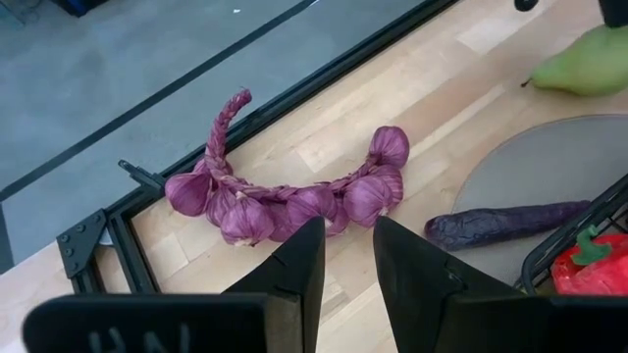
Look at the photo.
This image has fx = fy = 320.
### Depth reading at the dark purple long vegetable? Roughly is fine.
About 12 in.

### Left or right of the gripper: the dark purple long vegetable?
It's right for the dark purple long vegetable.

